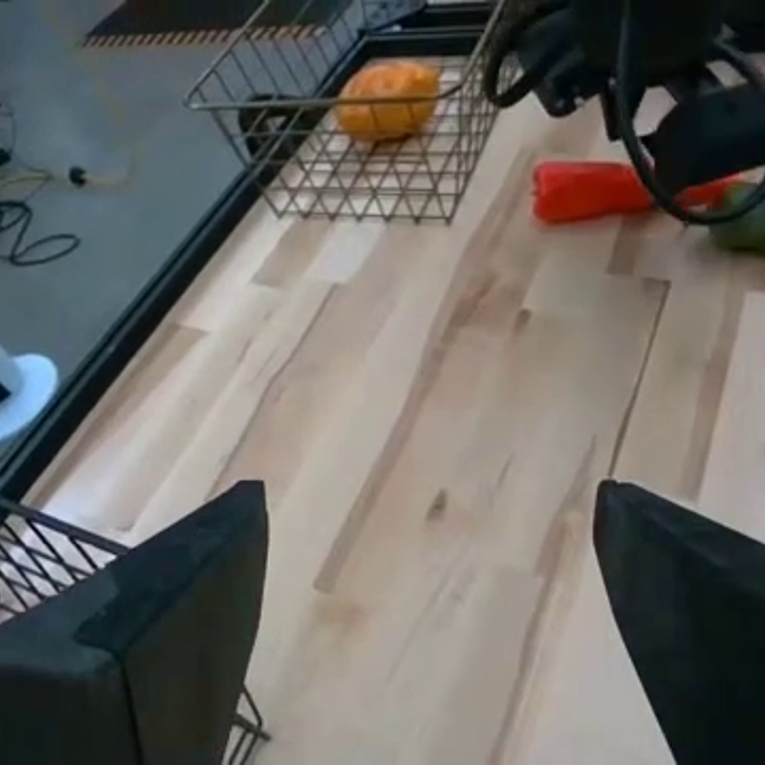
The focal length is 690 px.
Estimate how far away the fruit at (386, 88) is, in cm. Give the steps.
Actual size: about 6.6 cm
Opposite edges: (386, 62), (386, 139)
Apparent size = 139 - 62 = 77 px
Distance from the camera = focal length * actual size / apparent size = 690 * 6.6 / 77 = 59.1 cm
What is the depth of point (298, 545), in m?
0.392
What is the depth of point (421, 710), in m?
0.321
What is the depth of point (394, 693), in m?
0.329
